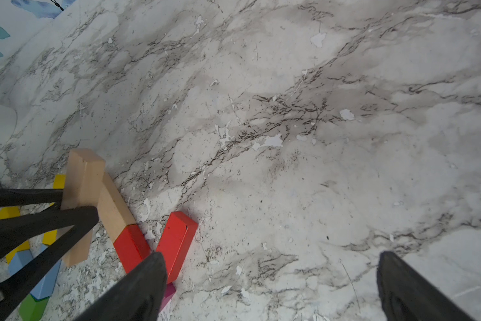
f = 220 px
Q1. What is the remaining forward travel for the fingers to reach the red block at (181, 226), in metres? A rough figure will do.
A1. That'd be 0.10 metres.

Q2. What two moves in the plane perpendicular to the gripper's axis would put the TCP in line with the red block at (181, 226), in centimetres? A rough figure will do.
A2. You'd move 9 centimetres left and 9 centimetres down.

